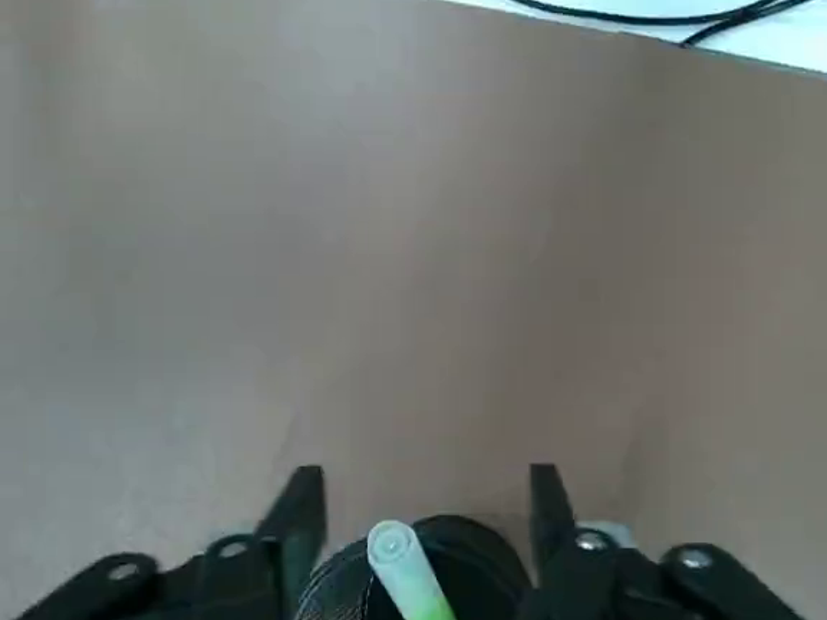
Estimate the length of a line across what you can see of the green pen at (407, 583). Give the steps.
Physical size: about 1.6 cm
Edges: (387, 593), (434, 571)
Size in pixels = sqrt((434 - 387)^2 + (593 - 571)^2) = 52 px
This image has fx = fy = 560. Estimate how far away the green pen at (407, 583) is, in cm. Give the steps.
Depth = focal length * physical size / size in pixels = 560 * 1.6 / 52 = 17.2 cm
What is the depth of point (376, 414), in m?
0.29
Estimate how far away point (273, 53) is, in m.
0.38
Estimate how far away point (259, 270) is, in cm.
32.5
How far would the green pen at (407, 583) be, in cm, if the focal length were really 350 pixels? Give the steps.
Depth = focal length * physical size / size in pixels = 350 * 1.6 / 52 = 10.8 cm
